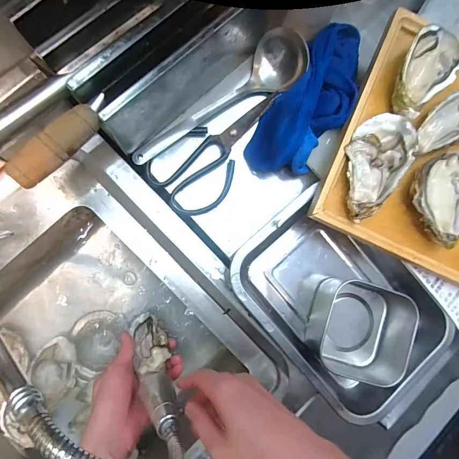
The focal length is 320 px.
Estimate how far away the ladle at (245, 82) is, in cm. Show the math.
Opposite edges: (141, 165), (292, 29)
True span: about 23.6 cm
Span in the image = sqrt((292 - 141)^2 + (165 - 29)^2) = 203 px
Depth = focal length * true span / span in the image = 320 * 23.6 / 203 = 37.2 cm
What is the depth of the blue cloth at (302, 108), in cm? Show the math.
Opposite edges: (355, 27), (259, 174)
True span: about 20.9 cm
Span in the image = sqrt((355 - 259)^2 + (174 - 27)^2) = 176 px
Depth = focal length * true span / span in the image = 320 * 20.9 / 176 = 38.0 cm
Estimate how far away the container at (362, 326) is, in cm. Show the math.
Opposite edges: (308, 319), (412, 346)
True span: about 13.1 cm
Span in the image = sqrt((412 - 308)^2 + (346 - 319)^2) = 107 px
Depth = focal length * true span / span in the image = 320 * 13.1 / 107 = 39.2 cm
